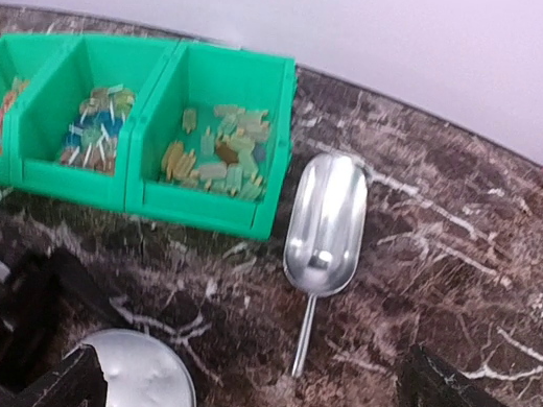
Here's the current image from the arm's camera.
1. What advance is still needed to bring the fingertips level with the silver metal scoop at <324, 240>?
The silver metal scoop at <324, 240>: 17.4cm.
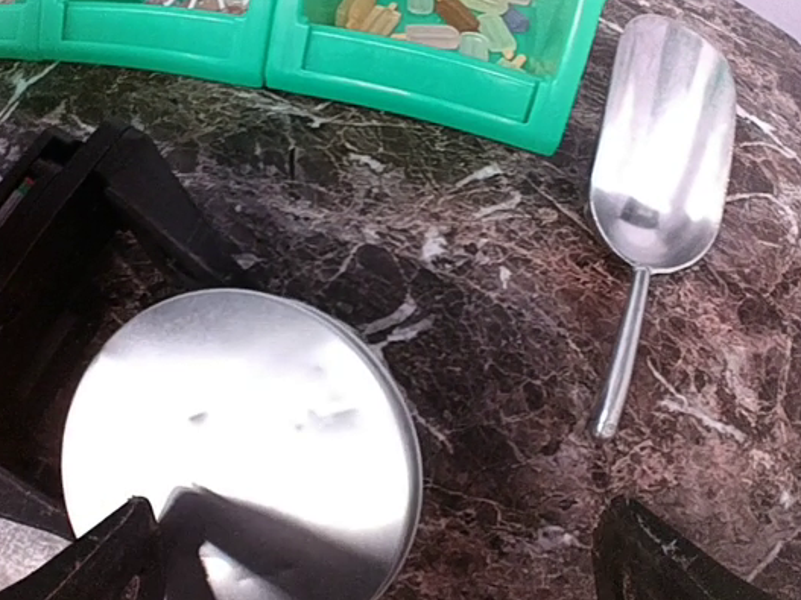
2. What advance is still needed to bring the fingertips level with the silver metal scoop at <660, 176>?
The silver metal scoop at <660, 176>: 12.6cm.
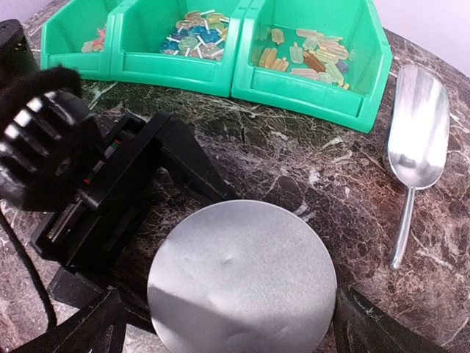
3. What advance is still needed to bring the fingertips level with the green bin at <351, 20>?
The green bin at <351, 20>: 24.1cm.
